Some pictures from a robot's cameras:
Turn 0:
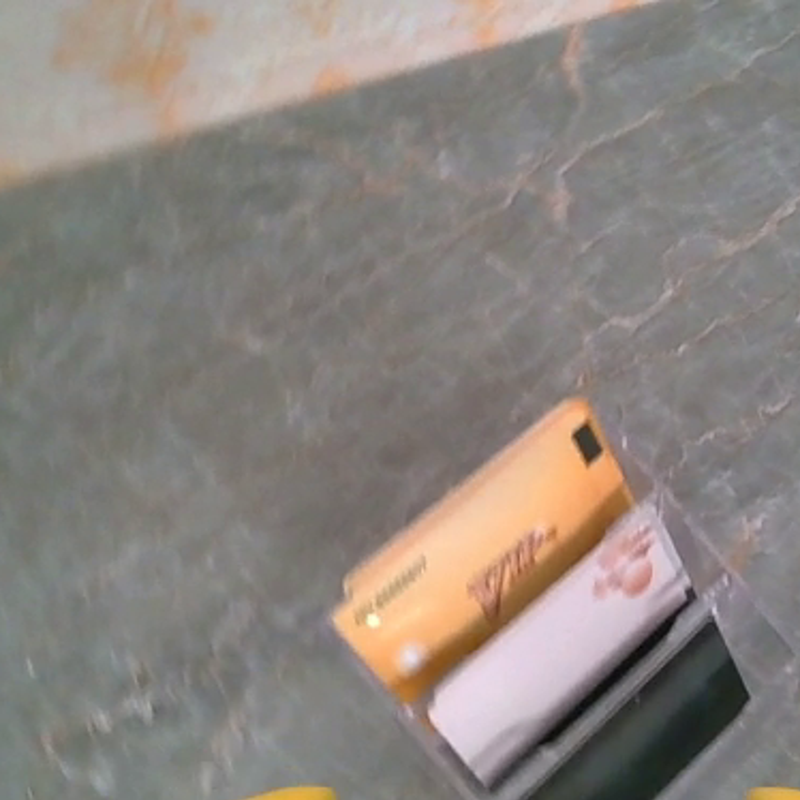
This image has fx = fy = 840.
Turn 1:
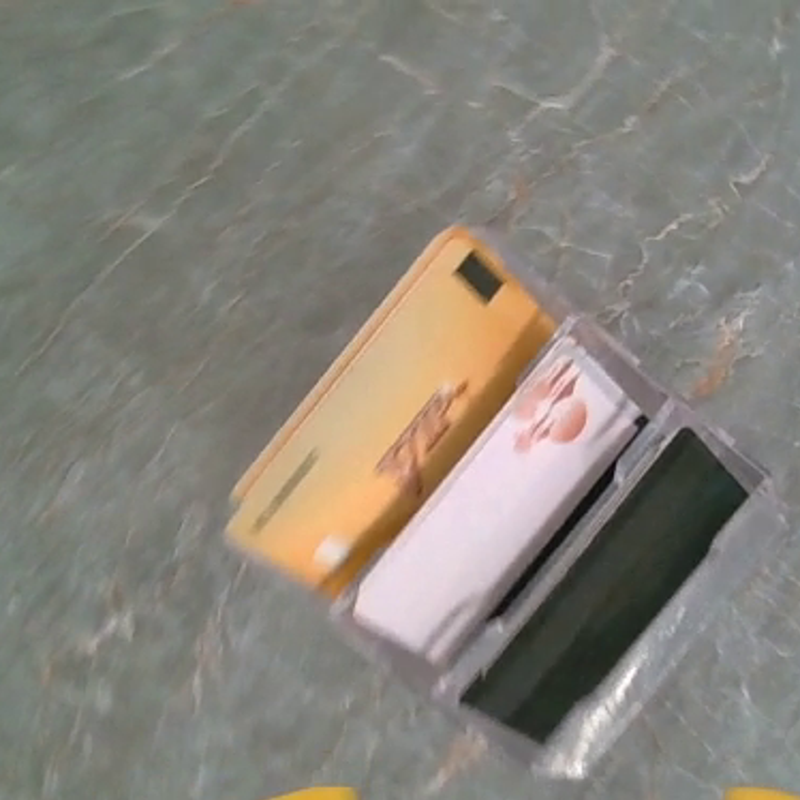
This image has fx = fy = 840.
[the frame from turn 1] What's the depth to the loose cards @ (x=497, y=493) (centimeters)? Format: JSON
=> {"result_cm": 21.8}
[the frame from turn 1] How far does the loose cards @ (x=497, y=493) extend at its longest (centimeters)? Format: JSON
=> {"result_cm": 8.9}
